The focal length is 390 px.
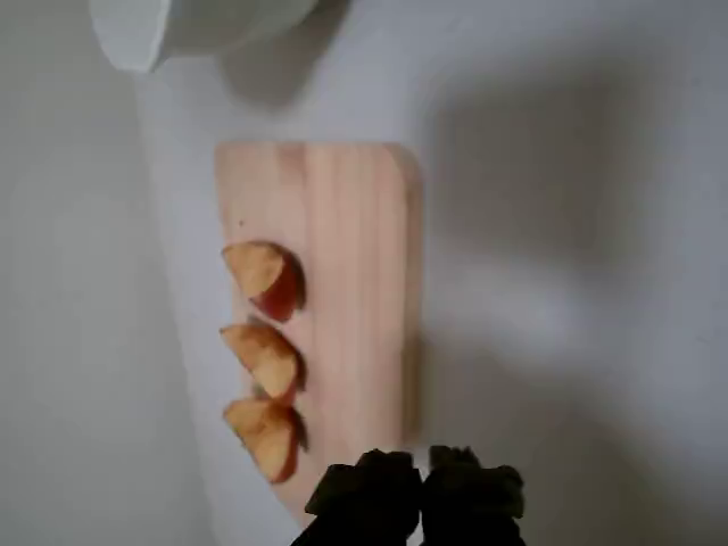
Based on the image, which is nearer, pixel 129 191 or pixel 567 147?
pixel 567 147

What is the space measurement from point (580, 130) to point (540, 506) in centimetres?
12.2

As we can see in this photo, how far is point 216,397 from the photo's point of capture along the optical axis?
1.467 ft

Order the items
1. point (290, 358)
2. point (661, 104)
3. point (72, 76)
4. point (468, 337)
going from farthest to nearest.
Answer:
point (72, 76) → point (290, 358) → point (468, 337) → point (661, 104)

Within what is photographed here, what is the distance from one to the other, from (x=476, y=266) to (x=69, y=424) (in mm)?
537

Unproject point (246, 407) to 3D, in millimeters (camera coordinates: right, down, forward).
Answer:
(-59, 74, 269)

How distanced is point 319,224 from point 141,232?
367 mm

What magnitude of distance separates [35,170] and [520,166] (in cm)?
48.6

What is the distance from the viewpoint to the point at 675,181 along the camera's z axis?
3.41 inches

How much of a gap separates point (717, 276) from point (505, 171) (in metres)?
0.06

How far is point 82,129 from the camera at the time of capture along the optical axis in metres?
0.43

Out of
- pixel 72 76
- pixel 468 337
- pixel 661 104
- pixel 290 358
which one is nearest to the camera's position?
pixel 661 104

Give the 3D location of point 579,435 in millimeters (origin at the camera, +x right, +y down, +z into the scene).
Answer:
(75, 41, 120)

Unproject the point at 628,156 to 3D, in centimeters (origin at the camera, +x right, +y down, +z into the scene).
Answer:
(6.9, -3.3, 9.2)

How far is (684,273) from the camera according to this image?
0.09 metres

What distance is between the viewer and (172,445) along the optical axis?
56.8cm

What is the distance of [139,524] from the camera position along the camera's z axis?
563 millimetres

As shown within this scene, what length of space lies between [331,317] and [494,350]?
85 millimetres

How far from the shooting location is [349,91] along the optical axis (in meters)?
0.15

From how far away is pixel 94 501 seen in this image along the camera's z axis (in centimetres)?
52.1

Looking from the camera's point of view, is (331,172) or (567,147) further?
(331,172)

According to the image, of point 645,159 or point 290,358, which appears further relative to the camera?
point 290,358

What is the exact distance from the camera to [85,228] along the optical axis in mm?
452
